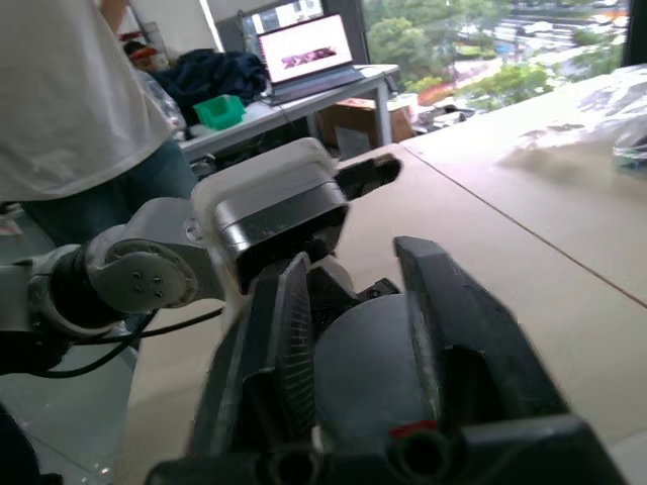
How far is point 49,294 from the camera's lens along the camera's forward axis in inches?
9.94

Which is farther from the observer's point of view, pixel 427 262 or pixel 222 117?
pixel 222 117

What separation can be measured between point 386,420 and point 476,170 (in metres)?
0.483

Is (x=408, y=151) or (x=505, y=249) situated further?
(x=408, y=151)

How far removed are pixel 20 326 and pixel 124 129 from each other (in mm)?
843

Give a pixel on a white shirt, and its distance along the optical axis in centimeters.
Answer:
(71, 90), 89.0 centimeters

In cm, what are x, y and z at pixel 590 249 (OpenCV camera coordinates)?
(23.5, 0.6, 34.0)

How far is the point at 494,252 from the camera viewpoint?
1.201 ft

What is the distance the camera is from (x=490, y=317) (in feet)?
0.216

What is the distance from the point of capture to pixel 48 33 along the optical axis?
852mm

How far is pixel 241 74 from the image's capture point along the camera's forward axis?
4.757ft

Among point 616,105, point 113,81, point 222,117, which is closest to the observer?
point 616,105

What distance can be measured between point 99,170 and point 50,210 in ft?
0.513

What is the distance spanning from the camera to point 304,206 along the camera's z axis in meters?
0.125

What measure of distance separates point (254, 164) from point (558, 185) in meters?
0.415

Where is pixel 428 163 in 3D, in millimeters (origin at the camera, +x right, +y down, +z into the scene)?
(154, -112, 563)

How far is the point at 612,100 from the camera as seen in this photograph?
0.497 meters

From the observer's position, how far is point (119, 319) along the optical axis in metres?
0.271
